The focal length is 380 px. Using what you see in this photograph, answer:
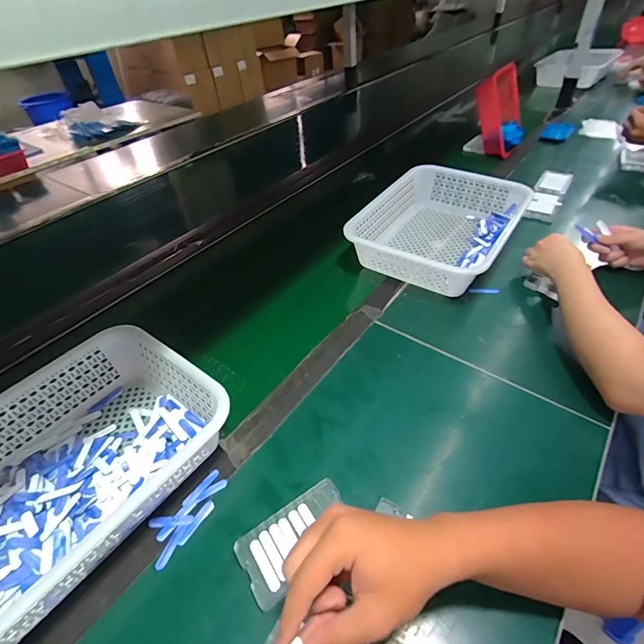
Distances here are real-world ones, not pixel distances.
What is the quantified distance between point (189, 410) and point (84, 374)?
0.538 ft

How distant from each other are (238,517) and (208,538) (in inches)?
1.45

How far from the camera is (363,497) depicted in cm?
42.0

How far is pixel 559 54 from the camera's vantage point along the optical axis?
4.874ft

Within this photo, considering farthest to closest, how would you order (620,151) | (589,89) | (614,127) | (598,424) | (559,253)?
(589,89) → (614,127) → (620,151) → (559,253) → (598,424)

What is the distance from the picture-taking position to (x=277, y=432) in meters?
0.490

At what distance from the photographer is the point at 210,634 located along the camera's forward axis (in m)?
0.347

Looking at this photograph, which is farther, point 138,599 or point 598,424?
point 598,424

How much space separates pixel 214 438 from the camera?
1.588 ft

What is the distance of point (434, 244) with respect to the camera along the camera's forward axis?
2.609 feet

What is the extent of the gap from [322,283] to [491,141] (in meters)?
0.776

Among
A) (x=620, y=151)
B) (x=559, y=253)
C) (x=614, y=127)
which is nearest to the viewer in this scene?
(x=559, y=253)

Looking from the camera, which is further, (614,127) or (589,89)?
(589,89)

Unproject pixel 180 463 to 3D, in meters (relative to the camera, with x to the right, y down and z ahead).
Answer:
(-0.162, 0.161, 0.429)

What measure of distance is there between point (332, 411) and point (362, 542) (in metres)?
0.250

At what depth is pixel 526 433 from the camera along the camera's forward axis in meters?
0.486

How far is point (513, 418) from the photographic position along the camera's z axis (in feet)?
1.635

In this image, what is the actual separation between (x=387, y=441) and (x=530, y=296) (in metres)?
0.410

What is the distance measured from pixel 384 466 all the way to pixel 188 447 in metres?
0.231

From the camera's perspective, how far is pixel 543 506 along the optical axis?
1.108 feet

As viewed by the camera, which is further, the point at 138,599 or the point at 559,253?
the point at 559,253

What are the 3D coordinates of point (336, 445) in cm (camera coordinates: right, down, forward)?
(1.9, 15.6, 47.4)

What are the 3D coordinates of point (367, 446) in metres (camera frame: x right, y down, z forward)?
(0.057, 0.156, 0.471)
